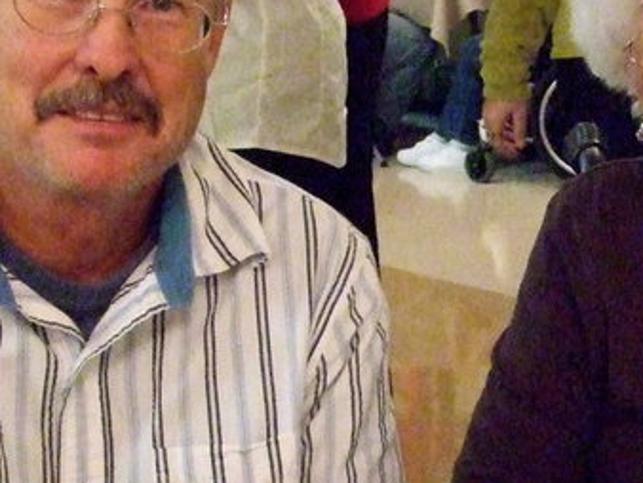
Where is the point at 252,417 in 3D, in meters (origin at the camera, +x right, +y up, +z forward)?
(-0.06, -0.14, 1.35)

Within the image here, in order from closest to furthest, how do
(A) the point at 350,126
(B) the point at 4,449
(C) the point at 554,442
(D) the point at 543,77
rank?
(B) the point at 4,449 → (C) the point at 554,442 → (A) the point at 350,126 → (D) the point at 543,77

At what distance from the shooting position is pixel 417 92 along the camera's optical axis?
6.73 meters

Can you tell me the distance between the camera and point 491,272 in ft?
15.3

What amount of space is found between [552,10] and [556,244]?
43.9 inches

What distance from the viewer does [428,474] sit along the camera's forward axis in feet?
10.7

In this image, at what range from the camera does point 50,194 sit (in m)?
1.37

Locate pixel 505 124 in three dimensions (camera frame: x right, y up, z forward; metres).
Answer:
(0.29, 0.19, 2.65)

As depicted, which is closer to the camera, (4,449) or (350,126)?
(4,449)

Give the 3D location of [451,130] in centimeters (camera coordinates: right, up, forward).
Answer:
(50, 43, 641)

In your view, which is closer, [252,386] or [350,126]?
[252,386]

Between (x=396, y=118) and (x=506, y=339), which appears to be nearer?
(x=506, y=339)

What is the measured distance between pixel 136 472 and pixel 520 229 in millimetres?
3987

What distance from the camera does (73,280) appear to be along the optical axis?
140 centimetres

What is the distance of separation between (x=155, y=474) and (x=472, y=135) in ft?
16.7

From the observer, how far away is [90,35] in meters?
1.34

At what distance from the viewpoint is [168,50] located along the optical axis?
1367 millimetres

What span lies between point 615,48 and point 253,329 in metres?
0.55

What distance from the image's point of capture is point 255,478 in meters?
1.34

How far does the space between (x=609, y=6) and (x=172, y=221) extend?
558 millimetres

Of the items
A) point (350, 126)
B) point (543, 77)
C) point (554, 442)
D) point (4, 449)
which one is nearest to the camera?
point (4, 449)

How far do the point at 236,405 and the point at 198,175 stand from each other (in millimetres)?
215

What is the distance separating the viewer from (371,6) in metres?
2.97
